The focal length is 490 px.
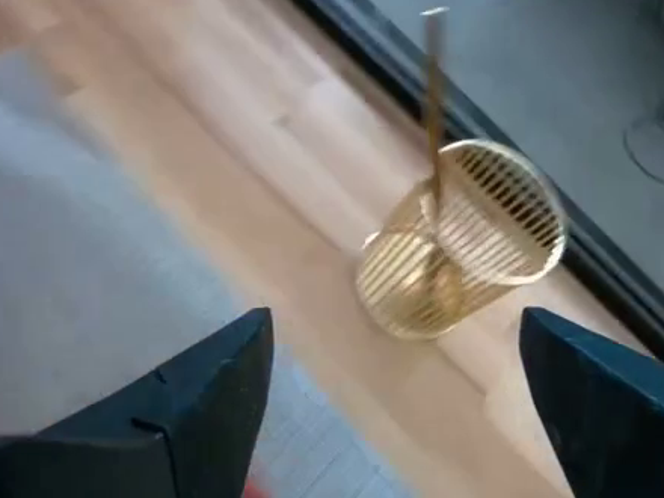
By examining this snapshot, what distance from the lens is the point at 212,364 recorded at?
7.8cm

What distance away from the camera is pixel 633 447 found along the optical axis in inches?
2.68

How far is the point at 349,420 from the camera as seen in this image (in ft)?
0.907

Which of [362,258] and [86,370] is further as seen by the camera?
[362,258]

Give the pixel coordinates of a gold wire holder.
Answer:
(464, 240)

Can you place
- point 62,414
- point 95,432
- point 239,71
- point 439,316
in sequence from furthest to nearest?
point 239,71, point 439,316, point 62,414, point 95,432

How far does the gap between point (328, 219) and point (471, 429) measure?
162 millimetres

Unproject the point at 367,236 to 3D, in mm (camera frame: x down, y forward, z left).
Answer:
(-9, 335, -25)

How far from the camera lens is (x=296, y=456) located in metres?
0.260

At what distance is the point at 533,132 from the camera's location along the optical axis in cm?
177.0

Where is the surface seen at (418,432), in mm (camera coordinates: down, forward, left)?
(108, 285, -51)

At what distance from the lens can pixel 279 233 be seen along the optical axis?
0.316 m

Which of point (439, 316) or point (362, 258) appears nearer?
point (439, 316)

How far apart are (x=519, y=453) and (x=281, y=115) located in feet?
0.916

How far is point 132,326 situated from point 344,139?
19.6 centimetres

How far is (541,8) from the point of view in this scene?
216.0 cm

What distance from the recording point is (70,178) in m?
0.294

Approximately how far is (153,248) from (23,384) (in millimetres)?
92
